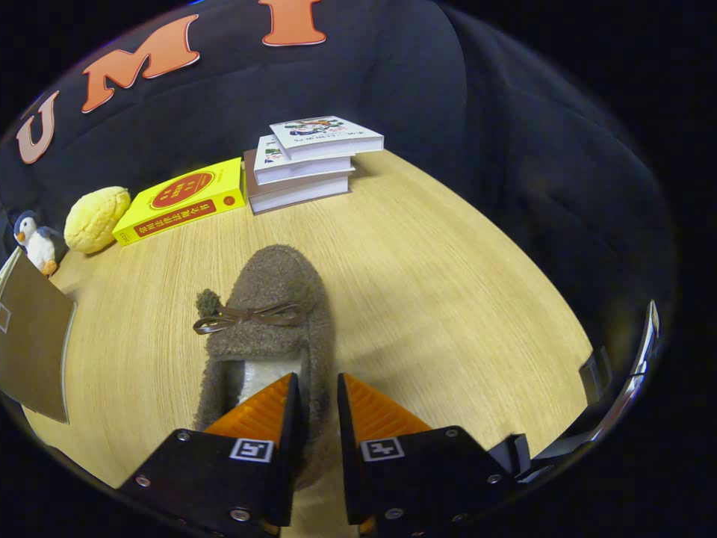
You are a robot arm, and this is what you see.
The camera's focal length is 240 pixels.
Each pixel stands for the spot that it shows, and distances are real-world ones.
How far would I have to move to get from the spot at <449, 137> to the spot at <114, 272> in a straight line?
98.3 cm

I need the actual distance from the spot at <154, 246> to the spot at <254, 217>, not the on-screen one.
18.4 cm

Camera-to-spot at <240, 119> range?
45.1 cm

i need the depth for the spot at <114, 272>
25.1 cm

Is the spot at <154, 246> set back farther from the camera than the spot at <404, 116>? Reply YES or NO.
NO

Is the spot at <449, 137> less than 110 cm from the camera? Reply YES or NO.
YES

